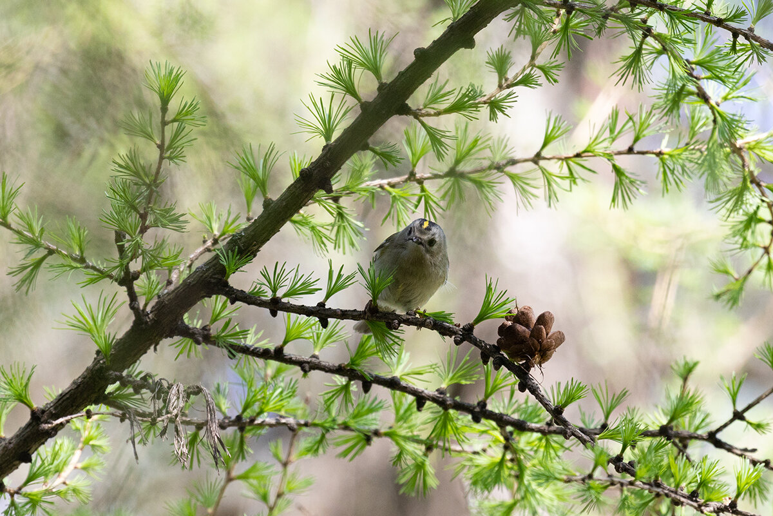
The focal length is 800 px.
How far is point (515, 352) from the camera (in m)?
0.49
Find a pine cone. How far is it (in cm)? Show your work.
Pixel: (529, 337)
Edge pixels: (498, 329), (562, 344)
Size in pixels = sqrt((562 - 498)**2 + (344 - 329)**2) = 66 px
Actual size ~ 4.0 cm
Distance from the camera = focal length * actual size / size in pixels = 800 * 4.0 / 66 = 48.5 cm
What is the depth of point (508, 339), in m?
0.49
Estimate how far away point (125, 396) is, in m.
0.54
